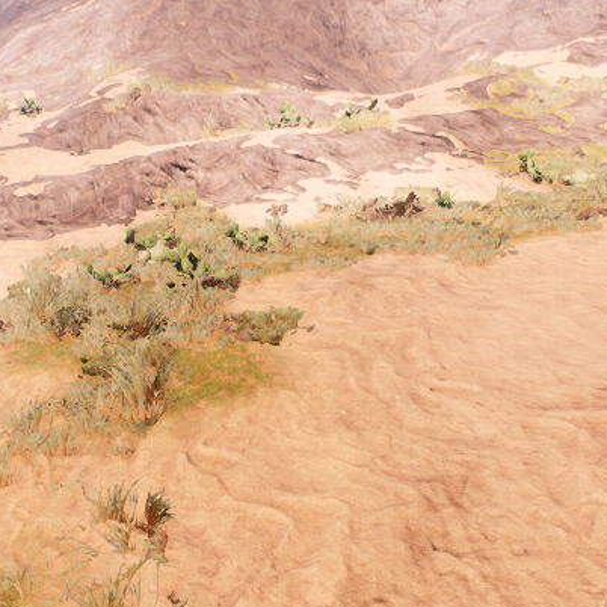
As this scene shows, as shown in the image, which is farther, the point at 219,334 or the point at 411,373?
the point at 219,334

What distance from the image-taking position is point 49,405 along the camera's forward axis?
290cm

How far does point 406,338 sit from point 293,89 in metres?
12.8

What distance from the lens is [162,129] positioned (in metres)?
12.5

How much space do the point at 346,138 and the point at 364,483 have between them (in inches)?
408

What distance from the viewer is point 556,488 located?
198 centimetres

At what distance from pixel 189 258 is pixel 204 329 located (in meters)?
2.30

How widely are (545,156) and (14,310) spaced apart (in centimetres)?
1090

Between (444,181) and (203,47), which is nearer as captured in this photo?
(444,181)

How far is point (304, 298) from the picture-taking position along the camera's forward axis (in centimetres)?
476

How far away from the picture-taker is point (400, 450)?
225 cm

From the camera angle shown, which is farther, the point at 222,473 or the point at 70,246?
the point at 70,246

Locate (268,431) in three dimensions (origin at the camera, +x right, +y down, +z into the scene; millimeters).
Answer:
(-190, 672, 2472)

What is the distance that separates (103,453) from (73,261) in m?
5.54

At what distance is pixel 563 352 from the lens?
316 cm

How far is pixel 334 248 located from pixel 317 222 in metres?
1.89

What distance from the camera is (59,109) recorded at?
1425 cm

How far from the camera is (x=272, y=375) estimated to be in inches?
122

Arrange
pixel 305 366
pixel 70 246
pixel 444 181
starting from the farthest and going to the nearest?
pixel 444 181, pixel 70 246, pixel 305 366

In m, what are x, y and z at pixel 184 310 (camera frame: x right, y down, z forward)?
(-1.08, 0.07, 4.27)

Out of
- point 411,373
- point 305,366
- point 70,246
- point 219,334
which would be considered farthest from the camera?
point 70,246

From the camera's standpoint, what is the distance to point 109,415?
8.25 feet

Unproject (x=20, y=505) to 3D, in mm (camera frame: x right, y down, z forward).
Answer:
(-1279, 911, 1960)
